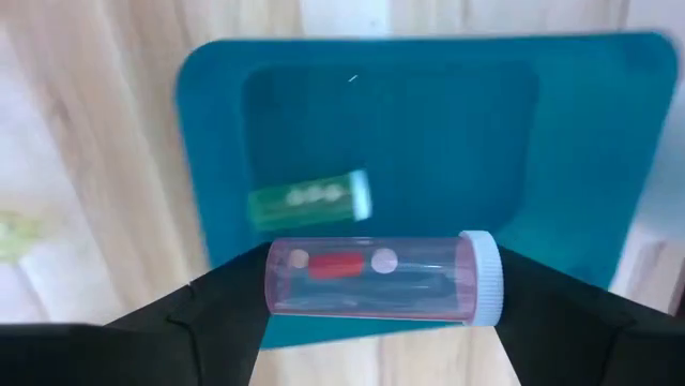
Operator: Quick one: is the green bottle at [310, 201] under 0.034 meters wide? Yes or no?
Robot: yes
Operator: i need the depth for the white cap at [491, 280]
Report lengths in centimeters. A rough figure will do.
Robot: 9 centimeters
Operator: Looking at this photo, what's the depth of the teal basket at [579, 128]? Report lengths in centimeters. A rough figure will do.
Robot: 20 centimeters
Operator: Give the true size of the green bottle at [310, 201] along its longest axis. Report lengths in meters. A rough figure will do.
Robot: 0.06 meters
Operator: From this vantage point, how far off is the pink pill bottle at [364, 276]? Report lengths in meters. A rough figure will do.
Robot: 0.09 meters
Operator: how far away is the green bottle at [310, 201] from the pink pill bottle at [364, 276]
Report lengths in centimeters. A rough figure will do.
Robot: 10 centimeters
